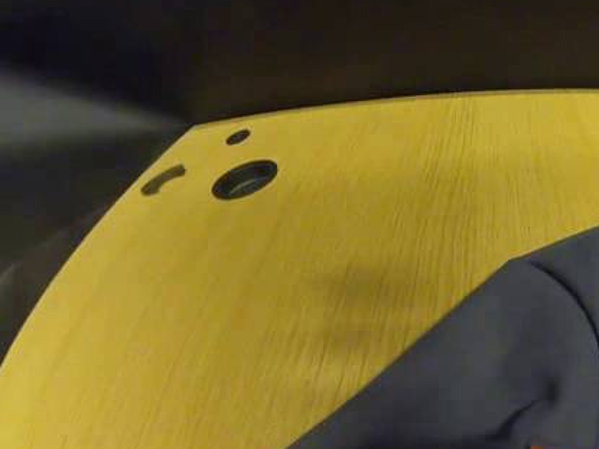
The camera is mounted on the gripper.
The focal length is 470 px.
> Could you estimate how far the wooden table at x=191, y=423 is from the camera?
Maybe 19.2cm.
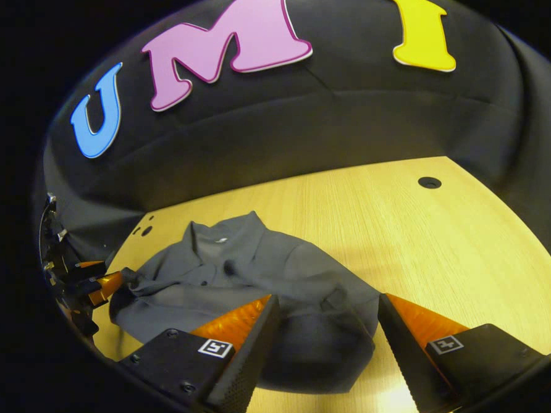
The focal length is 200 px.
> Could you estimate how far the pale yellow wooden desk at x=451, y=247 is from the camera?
Maybe 19.7cm.
